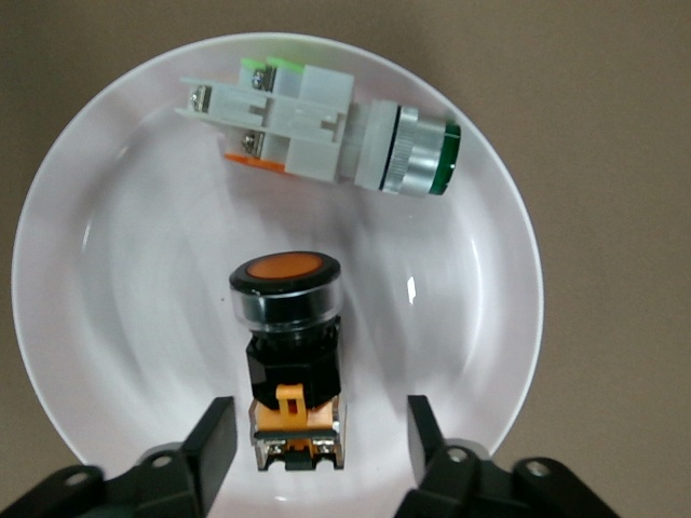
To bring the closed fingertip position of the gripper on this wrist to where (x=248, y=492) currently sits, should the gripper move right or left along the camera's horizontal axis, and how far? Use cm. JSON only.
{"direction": "left", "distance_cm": 3.0}

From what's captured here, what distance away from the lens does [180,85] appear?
13.8cm

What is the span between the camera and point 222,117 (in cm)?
11.6

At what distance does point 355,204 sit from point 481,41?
0.236 feet

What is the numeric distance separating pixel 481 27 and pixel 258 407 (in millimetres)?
149

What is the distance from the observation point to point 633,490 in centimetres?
16.9

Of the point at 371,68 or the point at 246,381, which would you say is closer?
the point at 371,68

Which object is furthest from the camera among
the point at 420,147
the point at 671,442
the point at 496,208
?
the point at 671,442

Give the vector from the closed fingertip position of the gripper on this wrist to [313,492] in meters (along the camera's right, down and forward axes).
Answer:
(-0.003, 0.034, 0.005)

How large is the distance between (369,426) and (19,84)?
7.33 inches

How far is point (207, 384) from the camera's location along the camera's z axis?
16.7 centimetres

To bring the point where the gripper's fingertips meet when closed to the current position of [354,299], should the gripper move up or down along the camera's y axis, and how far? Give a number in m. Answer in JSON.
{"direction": "up", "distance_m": 0.045}

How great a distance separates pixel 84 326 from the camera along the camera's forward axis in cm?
16.1

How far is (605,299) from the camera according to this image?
0.517 feet

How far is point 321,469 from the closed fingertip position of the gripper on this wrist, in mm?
26

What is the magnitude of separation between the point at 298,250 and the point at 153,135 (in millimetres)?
65

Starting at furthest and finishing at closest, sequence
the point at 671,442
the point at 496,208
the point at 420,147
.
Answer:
the point at 671,442 → the point at 496,208 → the point at 420,147

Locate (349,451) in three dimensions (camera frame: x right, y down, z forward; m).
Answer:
(0.000, 0.077, 0.168)

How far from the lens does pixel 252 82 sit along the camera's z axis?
4.62 inches

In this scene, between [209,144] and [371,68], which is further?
[209,144]

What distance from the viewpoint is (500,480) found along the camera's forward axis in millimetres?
107

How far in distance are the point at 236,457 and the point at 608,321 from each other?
0.514 ft

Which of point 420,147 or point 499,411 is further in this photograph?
point 499,411

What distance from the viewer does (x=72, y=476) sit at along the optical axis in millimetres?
102

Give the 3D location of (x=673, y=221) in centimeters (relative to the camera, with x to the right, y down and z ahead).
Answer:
(11.9, -1.4, 15.2)

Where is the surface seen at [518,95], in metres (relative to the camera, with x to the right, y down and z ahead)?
(0.061, -0.059, 0.148)

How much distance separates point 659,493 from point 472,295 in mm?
116
